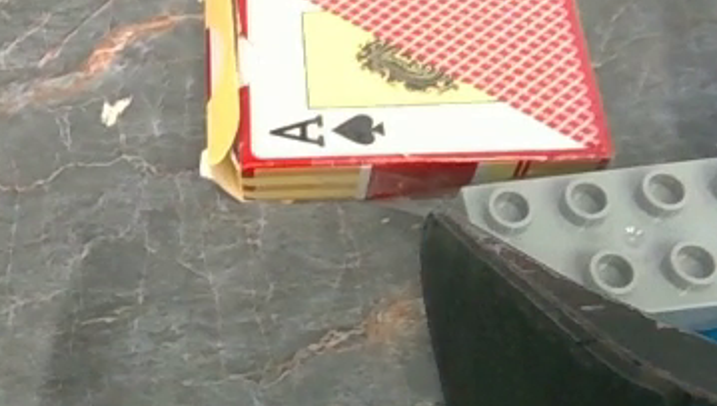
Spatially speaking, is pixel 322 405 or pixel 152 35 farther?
pixel 152 35

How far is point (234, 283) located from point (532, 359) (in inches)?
4.70

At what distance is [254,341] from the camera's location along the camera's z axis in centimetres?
21.3

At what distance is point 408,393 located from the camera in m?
0.21

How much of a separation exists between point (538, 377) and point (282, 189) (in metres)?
0.12

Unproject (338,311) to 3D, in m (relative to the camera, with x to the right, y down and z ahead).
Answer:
(-0.006, 0.026, 0.218)

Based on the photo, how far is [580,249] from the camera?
188 millimetres

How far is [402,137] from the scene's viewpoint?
8.56 inches

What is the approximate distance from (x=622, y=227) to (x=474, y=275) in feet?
0.23

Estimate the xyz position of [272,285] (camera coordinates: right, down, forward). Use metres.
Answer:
(-0.022, 0.020, 0.220)

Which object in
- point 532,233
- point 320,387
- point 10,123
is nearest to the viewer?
point 532,233

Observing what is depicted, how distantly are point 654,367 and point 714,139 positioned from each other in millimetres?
172

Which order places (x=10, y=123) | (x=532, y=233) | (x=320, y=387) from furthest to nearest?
(x=10, y=123) → (x=320, y=387) → (x=532, y=233)

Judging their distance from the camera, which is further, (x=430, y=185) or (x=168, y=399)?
(x=430, y=185)

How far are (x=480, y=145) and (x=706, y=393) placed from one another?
0.14 metres

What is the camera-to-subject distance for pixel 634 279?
0.601 ft

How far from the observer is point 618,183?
0.642 feet

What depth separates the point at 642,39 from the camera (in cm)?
26.1

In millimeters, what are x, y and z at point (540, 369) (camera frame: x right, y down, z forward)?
(20, 19, 109)

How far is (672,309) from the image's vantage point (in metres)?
0.18

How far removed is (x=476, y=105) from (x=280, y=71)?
49mm

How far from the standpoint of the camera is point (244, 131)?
0.700 feet

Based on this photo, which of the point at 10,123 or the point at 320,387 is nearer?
the point at 320,387
